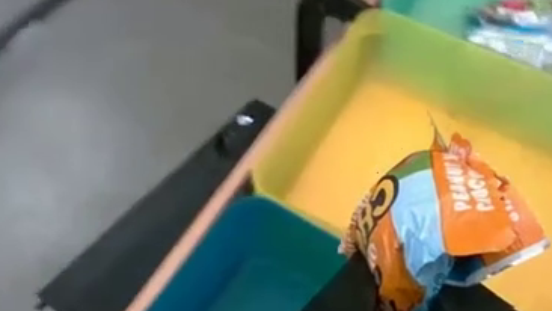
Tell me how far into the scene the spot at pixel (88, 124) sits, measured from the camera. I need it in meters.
~1.491 m

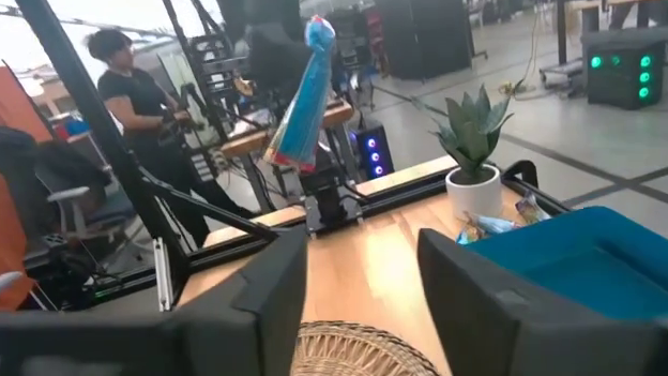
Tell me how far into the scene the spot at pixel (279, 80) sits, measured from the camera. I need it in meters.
~0.317 m

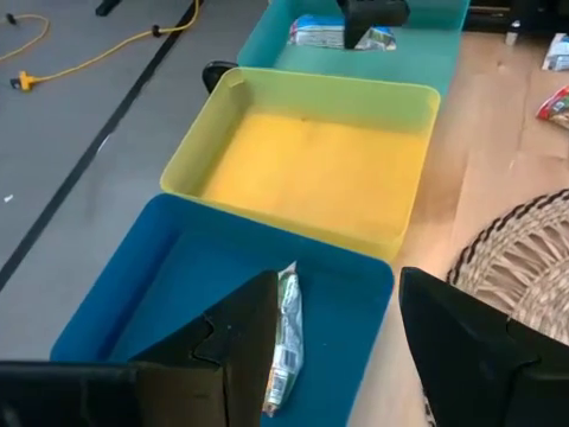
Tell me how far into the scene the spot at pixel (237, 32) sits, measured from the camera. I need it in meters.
~2.066 m

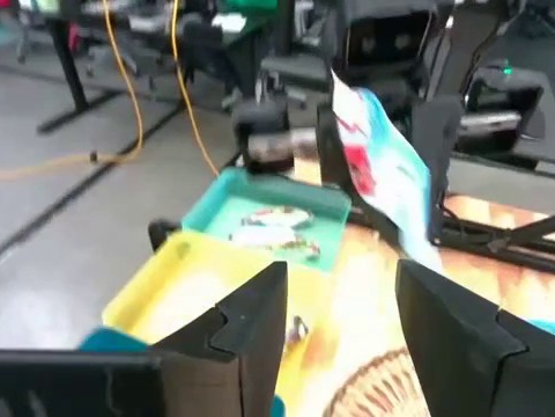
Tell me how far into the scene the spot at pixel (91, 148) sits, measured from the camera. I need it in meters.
~2.489 m

